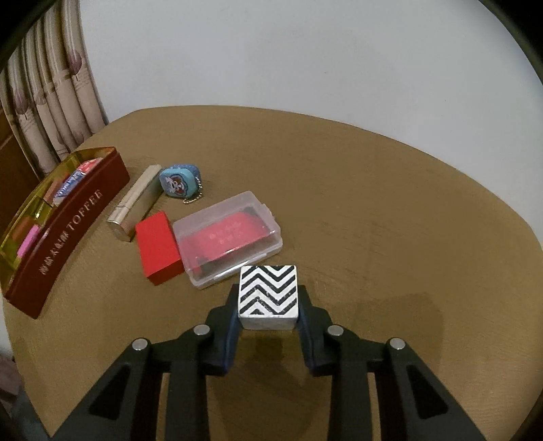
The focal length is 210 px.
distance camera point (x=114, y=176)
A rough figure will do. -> around 22 centimeters
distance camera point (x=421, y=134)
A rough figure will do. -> around 26 centimeters
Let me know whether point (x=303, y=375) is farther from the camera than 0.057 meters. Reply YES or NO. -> YES
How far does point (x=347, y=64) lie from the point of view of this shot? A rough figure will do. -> around 24 centimeters
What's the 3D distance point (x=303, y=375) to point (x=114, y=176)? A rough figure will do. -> around 30 centimeters
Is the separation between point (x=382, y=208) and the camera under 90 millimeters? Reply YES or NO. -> NO
